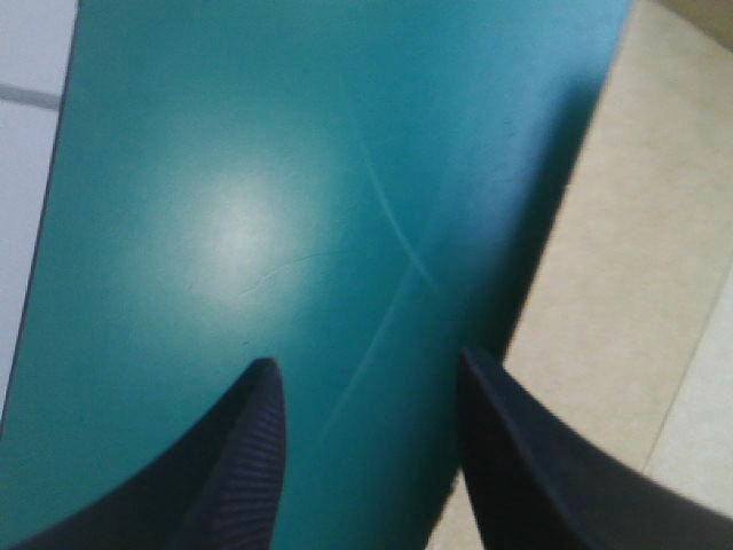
(1) How far would I have to move to get from the spot at <92, 79> to the spot at <719, 319> in a straight line? Use inches. Roughly is fine. Tell me briefly.
Solution: Straight-line distance, the spot at <92, 79> to the spot at <719, 319>: 12 inches.
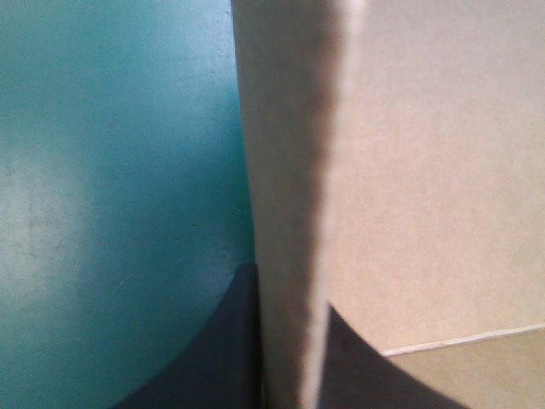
(2) How far would I have to move to get from the spot at <25, 372> to the spot at <359, 367> in a straight line? Use inches. Roughly is fine. Tell me briefly.
Solution: Straight-line distance, the spot at <25, 372> to the spot at <359, 367>: 10 inches.
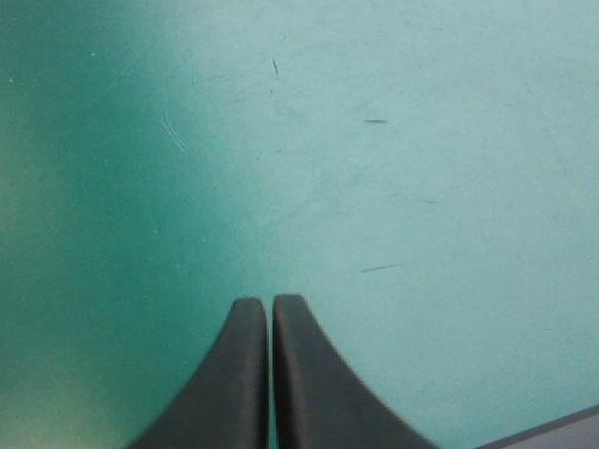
(3) How far would I have to move to get from the spot at <436, 366> to the spot at <294, 395> in a straight line? Use inches. Roughly is fine. Tell me briefly.
Solution: Straight-line distance, the spot at <436, 366> to the spot at <294, 395>: 6 inches.
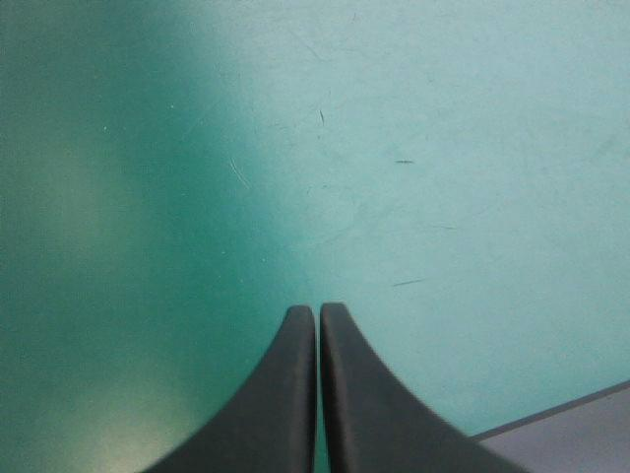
(4) How far would I have to move to get from the spot at <567, 287> to the spot at <142, 442> in a straight line? Use inches. Roughly is fine. Tell me briefly.
Solution: Straight-line distance, the spot at <567, 287> to the spot at <142, 442>: 8 inches.
